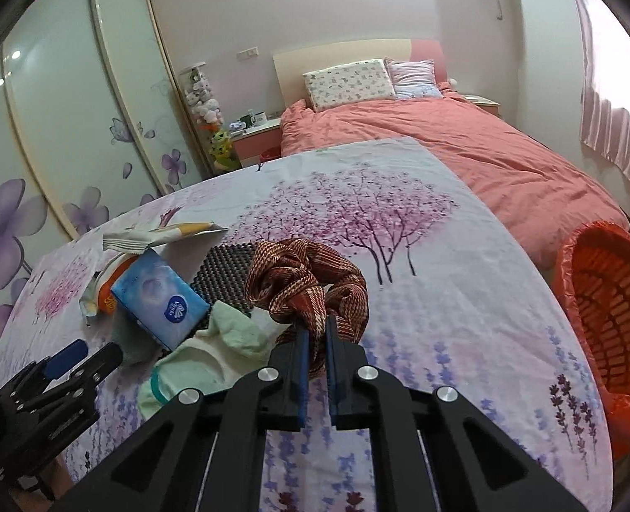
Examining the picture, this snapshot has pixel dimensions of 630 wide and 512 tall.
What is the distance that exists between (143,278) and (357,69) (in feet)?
6.829

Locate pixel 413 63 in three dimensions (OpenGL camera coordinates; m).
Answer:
(0.810, 1.622, -1.580)

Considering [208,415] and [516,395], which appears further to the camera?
[516,395]

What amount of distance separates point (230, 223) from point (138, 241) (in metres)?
0.142

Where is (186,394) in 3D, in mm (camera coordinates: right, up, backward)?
(-40, -43, -64)

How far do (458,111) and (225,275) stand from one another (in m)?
1.750

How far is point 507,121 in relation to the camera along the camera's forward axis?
1982mm

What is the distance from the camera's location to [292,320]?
124mm

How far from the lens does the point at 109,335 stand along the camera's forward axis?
0.204 meters

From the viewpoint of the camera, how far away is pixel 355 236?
23.7 cm

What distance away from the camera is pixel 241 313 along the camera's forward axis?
183 millimetres

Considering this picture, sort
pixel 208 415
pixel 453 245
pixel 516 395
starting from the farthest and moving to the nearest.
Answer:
pixel 453 245
pixel 516 395
pixel 208 415

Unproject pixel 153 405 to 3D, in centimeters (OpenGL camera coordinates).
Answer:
(-11.7, -10.6, -13.4)

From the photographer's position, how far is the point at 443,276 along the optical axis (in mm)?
181

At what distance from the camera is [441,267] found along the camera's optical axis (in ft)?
0.619

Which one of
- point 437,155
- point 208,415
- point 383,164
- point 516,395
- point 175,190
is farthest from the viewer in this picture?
point 175,190

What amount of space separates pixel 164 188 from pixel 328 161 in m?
1.538

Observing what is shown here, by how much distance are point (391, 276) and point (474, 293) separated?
0.068 metres

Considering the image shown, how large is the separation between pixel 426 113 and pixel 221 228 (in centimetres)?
160.1

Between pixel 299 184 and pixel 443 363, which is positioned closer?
pixel 443 363

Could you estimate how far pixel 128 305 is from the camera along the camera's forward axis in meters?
0.158

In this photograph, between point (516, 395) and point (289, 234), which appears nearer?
point (516, 395)

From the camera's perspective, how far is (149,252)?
0.589ft
